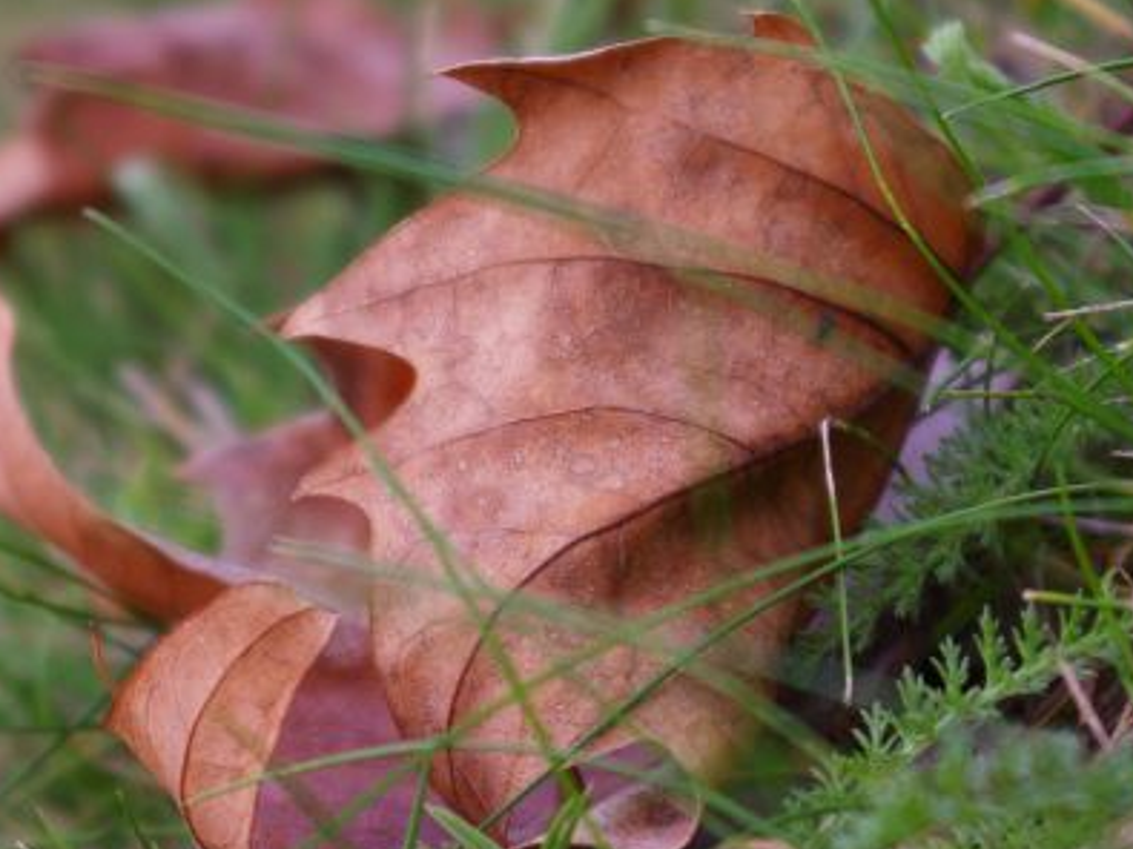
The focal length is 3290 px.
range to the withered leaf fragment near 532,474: 35.6 centimeters
